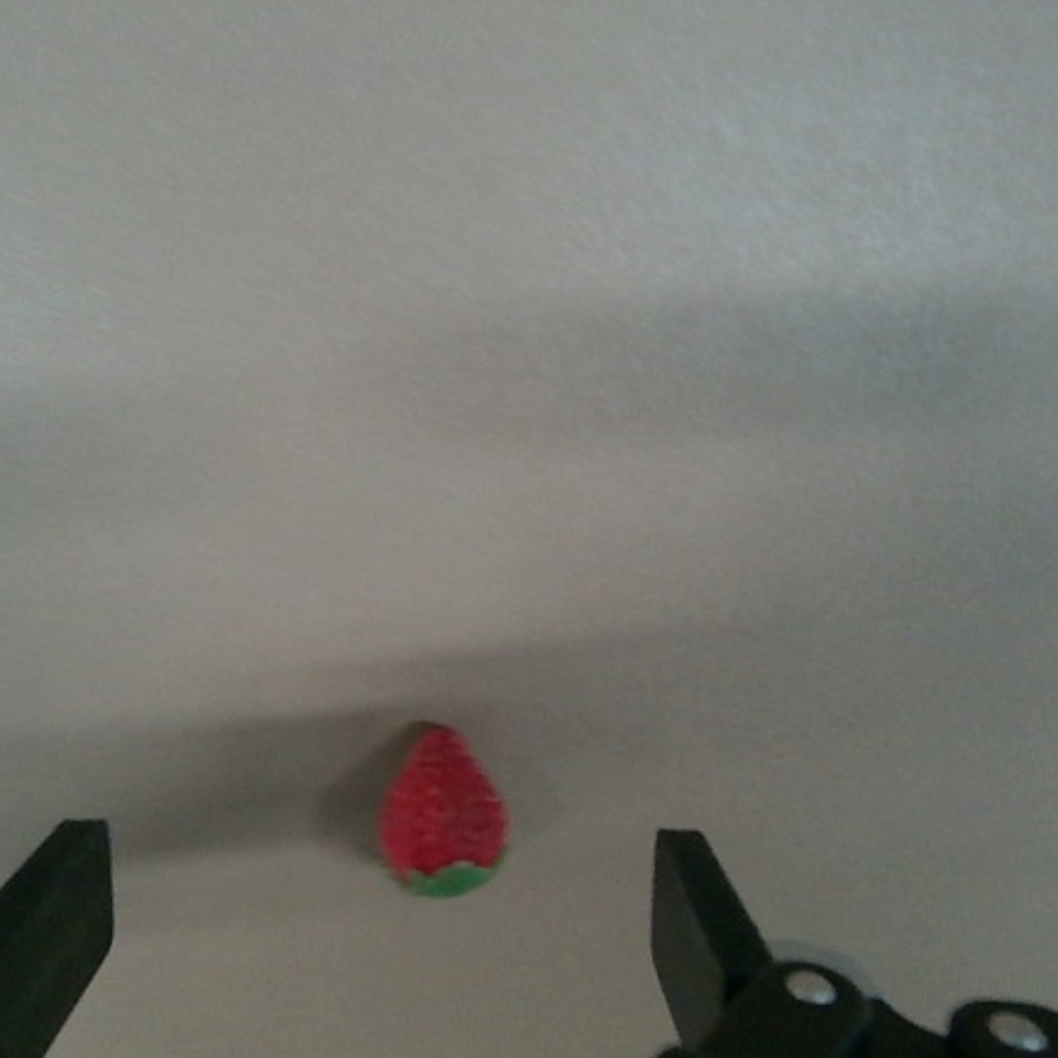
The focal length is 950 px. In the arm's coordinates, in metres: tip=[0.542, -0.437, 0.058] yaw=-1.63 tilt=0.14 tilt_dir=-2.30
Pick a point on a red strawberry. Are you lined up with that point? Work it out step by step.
Red strawberry: pixel (443, 814)
Going straight down, the gripper lands at: (370, 742)
Error right in the image ≈ 0.015 m
Error up in the image ≈ -0.007 m
Image right, in the arm's axes = (cos(yaw), sin(yaw)) = (cos(-1.63), sin(-1.63)) = (-0.059, -0.998)
Image up, in the arm's axes = (-sin(yaw), cos(yaw)) = (0.998, -0.059)
Move = error right · image right + error up · image up = 0.015 · (-0.059, -0.998) + (-0.007) · (0.998, -0.059) = (-0.008, -0.015) m
New position = tip + move = (0.542, -0.437) + (-0.008, -0.015) = (0.534, -0.452) m
Distance to move = √((-0.008)² + (-0.015)²) = 0.017 m
Lined up (within 0.02 m)? 0.017 < 0.02, so yes
